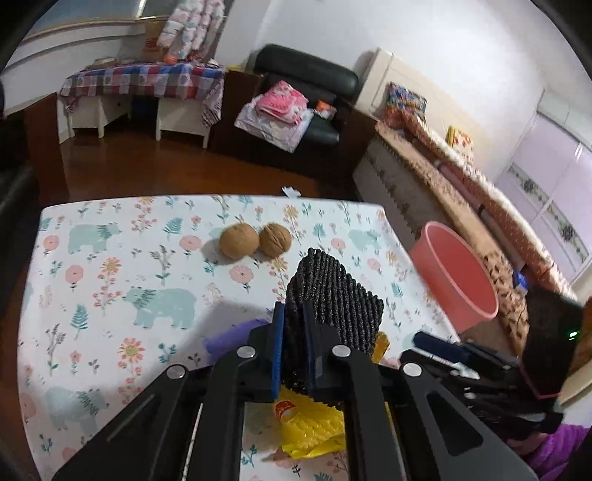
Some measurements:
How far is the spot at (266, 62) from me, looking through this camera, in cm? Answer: 129.6
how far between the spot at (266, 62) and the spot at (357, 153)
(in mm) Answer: 967
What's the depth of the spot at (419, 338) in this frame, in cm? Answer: 18.6
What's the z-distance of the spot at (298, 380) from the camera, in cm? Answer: 9.7
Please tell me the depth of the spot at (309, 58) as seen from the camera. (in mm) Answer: 1327
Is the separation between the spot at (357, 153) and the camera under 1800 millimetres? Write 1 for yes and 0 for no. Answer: 1
